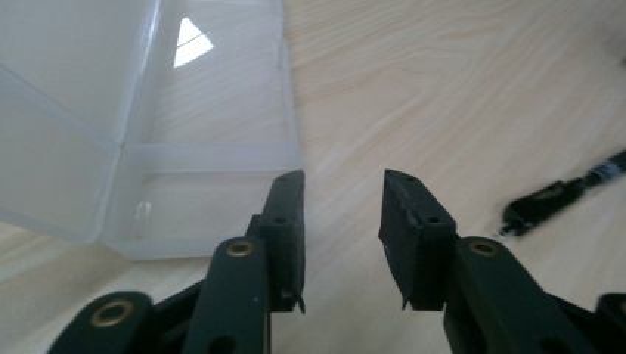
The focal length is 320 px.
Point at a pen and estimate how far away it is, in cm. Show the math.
Location: (561, 199)
Endpoints: (556, 181), (569, 204)
Size in pixels = √((569 − 556)² + (204 − 181)²) = 26 px
Physical size ≈ 1.3 cm
Distance = focal length × physical size ÷ size in pixels = 320 × 1.3 ÷ 26 = 16.0 cm
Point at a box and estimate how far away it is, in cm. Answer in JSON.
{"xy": [149, 140], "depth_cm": 15.8}
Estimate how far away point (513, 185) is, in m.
0.17
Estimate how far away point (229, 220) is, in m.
0.14
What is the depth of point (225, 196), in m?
0.15
